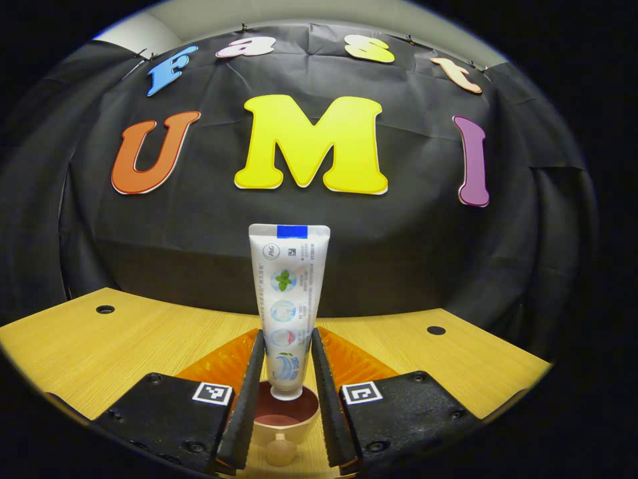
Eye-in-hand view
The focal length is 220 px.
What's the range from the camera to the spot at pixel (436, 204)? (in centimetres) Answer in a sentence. Seen from the camera, the spot at pixel (436, 204) lies at a depth of 46.8 cm.
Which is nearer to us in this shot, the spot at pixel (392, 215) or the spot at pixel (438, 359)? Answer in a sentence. Comparing the spot at pixel (392, 215) and the spot at pixel (438, 359), the smaller distance from the camera belongs to the spot at pixel (438, 359).
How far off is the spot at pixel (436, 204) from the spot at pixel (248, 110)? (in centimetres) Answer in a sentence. The distance separating the spot at pixel (248, 110) and the spot at pixel (436, 204) is roughly 54.1 cm.
